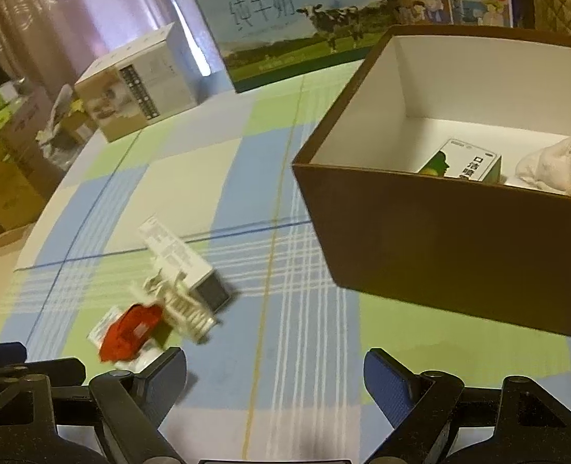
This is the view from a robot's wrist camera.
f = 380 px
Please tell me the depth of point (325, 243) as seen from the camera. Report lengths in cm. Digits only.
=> 26.3
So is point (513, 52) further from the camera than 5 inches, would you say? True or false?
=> True.
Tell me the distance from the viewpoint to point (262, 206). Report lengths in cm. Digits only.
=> 39.5
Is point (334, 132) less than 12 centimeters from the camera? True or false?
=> False.
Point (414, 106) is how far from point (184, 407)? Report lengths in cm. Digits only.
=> 38.3
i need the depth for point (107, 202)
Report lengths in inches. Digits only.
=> 19.8
